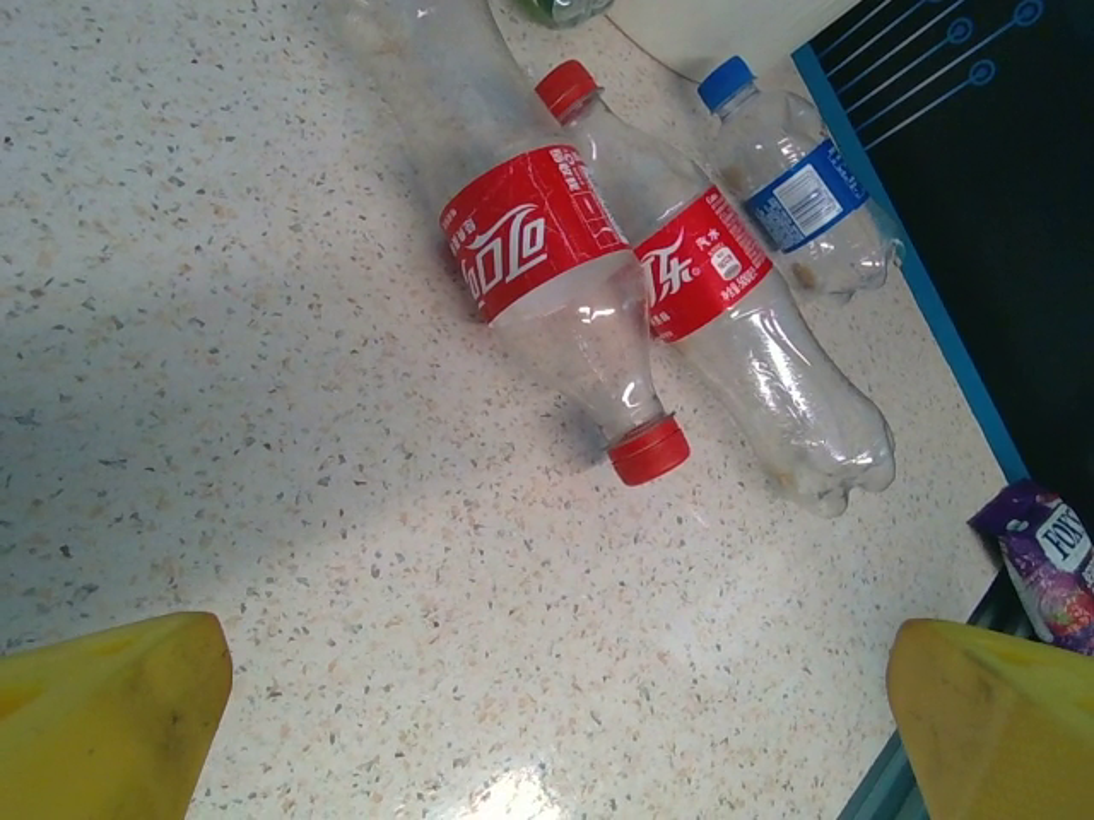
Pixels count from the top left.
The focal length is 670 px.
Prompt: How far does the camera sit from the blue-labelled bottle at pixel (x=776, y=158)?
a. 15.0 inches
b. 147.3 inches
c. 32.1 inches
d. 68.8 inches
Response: a

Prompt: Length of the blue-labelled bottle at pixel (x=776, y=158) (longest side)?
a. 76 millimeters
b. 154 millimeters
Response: b

